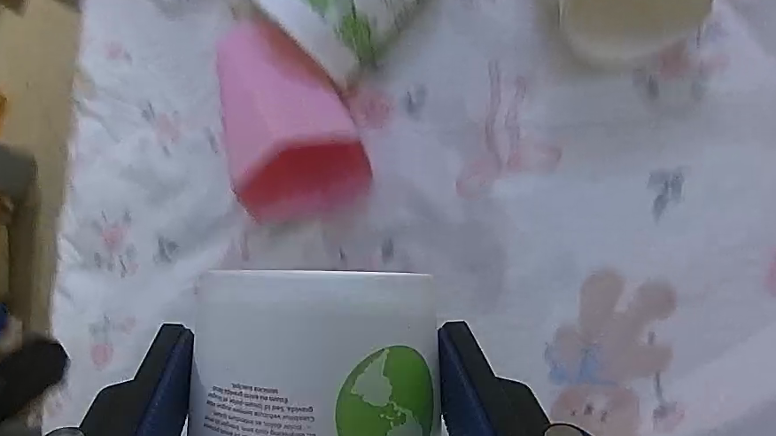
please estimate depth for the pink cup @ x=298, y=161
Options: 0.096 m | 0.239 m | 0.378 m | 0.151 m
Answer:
0.239 m
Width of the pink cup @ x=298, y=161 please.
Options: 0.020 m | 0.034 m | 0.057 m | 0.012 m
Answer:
0.057 m
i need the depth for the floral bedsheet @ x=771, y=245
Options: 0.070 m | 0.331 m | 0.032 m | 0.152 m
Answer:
0.152 m
